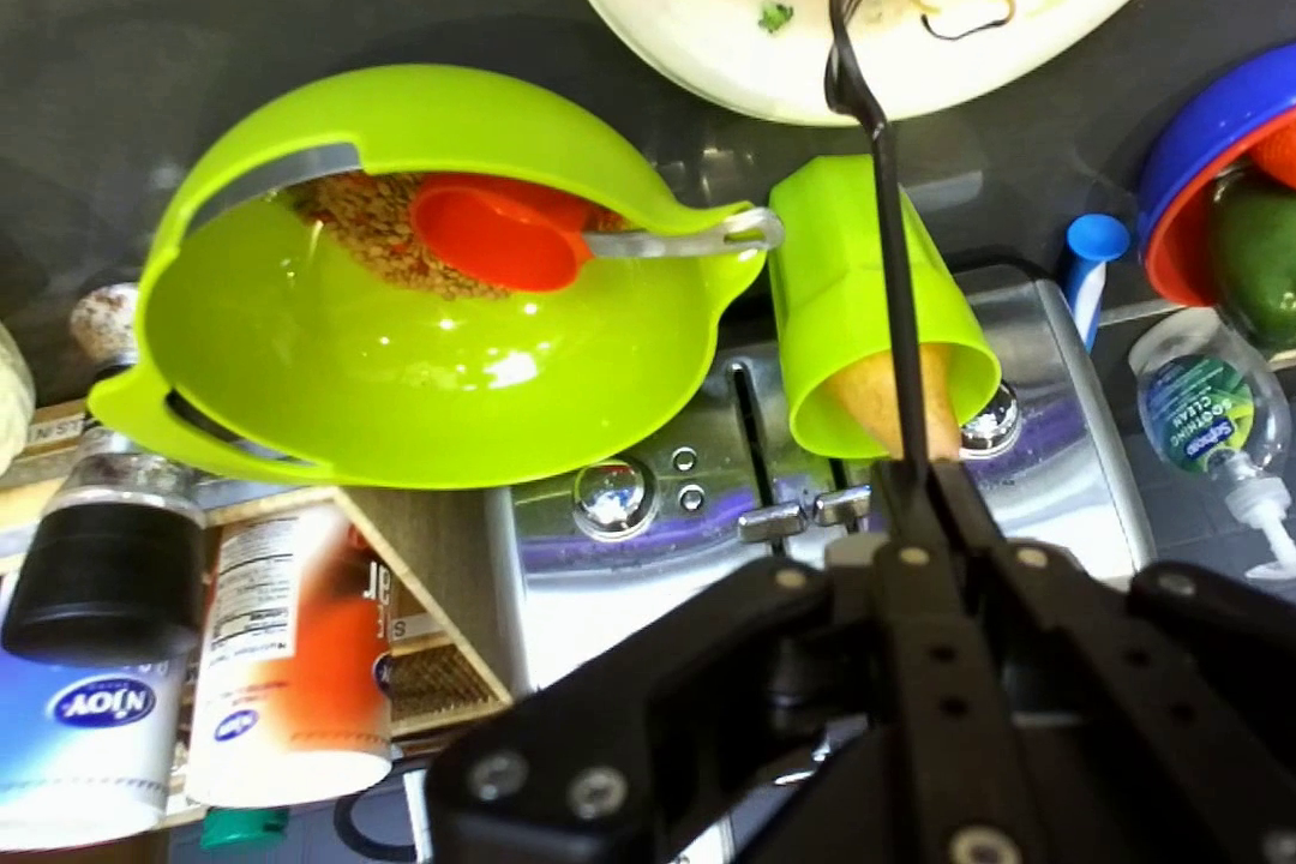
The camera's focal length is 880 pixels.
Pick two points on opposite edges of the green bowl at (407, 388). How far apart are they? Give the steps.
Physical size ≈ 18.2 cm
Edge pixels: (174, 199), (682, 406)
Size in pixels = sqrt((682 - 174)^2 + (406 - 199)^2) = 549 px
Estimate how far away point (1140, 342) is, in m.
0.567
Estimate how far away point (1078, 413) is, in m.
0.393
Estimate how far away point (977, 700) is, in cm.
9.0
